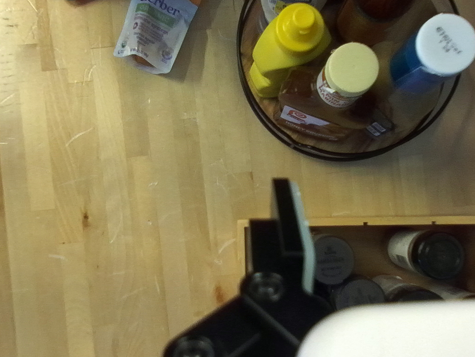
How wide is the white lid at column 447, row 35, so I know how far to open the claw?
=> 0.042 m
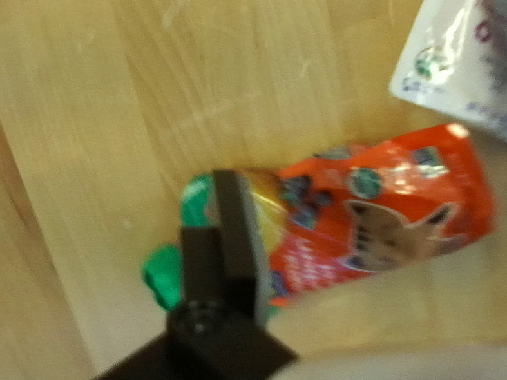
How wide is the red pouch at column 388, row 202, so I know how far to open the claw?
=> 0.056 m
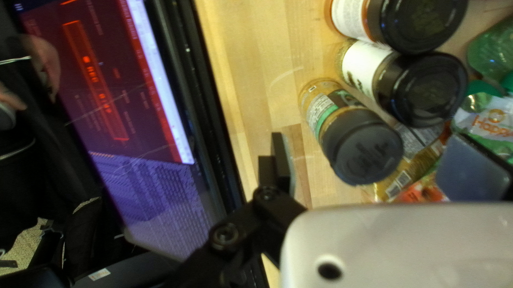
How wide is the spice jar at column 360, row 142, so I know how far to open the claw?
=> 0.040 m
